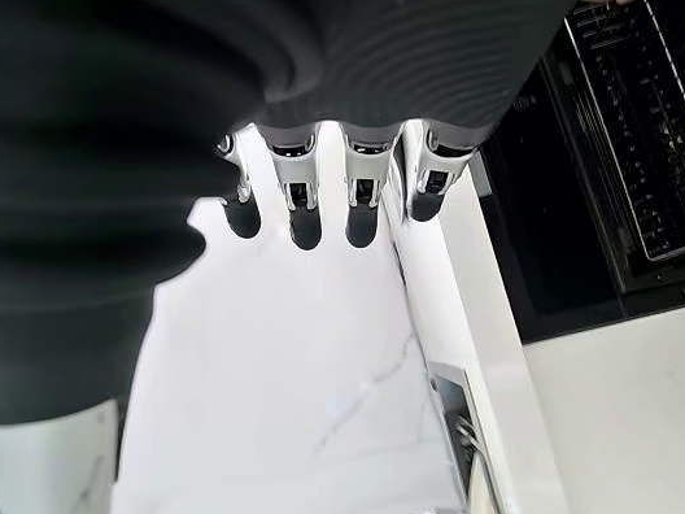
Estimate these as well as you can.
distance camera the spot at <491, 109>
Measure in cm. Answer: 9.3 cm
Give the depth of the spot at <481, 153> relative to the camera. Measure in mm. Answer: 421 mm
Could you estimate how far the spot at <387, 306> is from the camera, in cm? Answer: 88.9 cm
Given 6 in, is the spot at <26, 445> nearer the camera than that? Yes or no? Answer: Yes
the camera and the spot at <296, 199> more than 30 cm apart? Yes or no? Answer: No
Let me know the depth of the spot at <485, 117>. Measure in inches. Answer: 3.8 in
